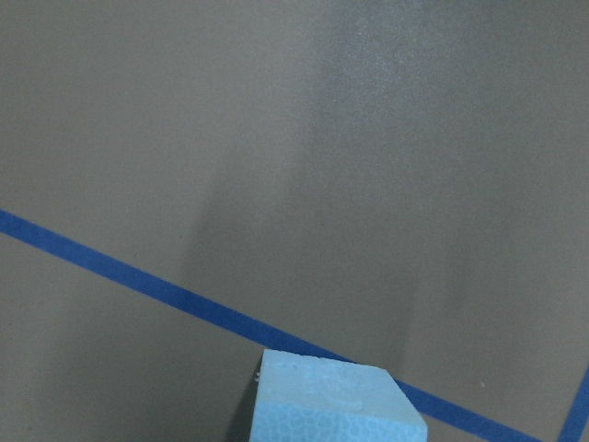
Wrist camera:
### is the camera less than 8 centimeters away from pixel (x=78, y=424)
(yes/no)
No

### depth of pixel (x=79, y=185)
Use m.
The depth is 0.201 meters.

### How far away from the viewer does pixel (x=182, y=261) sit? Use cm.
Approximately 20.1 centimeters.

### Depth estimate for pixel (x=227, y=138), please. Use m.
Maybe 0.202 meters.

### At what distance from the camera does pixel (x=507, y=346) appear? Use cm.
Roughly 20.3 centimeters.

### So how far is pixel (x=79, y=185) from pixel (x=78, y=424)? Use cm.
Around 11.3 centimeters, point to point.

